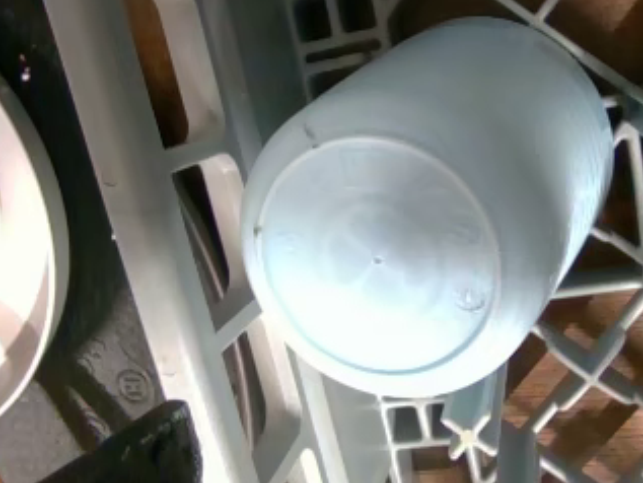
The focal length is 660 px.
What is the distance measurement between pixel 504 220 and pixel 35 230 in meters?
0.206

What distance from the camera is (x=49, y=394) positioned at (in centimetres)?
28.8

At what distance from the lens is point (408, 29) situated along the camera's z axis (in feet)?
0.625

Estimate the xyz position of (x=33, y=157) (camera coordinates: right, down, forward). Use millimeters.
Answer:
(-97, -29, 242)

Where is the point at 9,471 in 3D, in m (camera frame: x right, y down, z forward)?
(-0.129, 0.096, 0.308)

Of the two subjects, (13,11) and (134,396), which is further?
(134,396)

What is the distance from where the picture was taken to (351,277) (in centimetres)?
11.4

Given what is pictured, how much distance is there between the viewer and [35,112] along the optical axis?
24.8 centimetres

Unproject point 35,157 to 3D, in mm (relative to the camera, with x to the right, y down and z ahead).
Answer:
(-97, -30, 243)

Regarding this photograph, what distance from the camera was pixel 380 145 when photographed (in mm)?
104

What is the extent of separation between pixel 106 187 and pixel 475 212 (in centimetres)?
7.0

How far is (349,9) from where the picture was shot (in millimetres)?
192

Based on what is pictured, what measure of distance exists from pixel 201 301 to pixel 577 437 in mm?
150

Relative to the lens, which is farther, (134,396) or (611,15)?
(134,396)

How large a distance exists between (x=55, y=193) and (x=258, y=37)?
0.361 ft

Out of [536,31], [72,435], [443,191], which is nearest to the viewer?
[443,191]

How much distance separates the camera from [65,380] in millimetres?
283

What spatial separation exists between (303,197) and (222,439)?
0.194ft

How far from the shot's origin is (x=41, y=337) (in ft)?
0.842

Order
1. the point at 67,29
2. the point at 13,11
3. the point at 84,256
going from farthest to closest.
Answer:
the point at 84,256 > the point at 13,11 > the point at 67,29

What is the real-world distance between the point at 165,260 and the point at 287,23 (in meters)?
0.093

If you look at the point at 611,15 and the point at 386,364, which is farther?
the point at 611,15

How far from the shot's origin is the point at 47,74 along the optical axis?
9.51 inches
